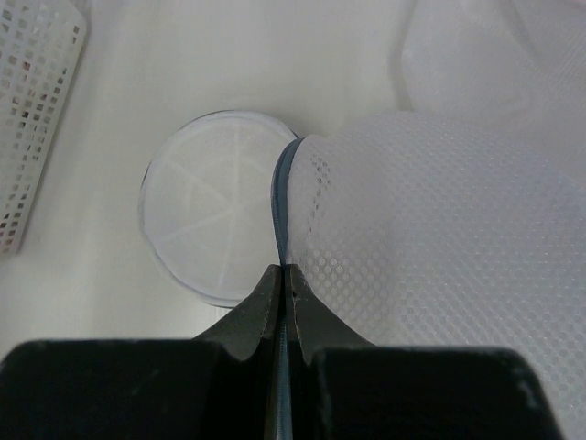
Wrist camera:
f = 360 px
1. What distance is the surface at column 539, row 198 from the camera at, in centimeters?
Depth: 16.4 cm.
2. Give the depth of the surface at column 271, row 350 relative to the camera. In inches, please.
Roughly 2.7 in.
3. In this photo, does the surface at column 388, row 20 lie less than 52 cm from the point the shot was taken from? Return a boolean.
True
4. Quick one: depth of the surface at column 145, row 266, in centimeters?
I'd say 34.2 cm.
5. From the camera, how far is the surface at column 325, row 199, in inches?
6.6 in from the camera.
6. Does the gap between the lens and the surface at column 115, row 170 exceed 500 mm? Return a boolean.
False
